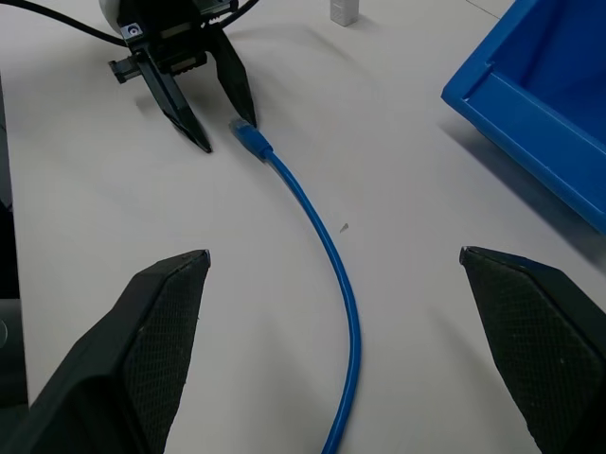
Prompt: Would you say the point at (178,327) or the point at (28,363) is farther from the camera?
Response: point at (28,363)

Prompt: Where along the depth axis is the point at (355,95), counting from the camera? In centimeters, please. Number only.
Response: 26.2

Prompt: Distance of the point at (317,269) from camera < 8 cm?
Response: No.

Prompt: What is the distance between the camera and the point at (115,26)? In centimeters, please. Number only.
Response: 22.6

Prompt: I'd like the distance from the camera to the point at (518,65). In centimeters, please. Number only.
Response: 20.0

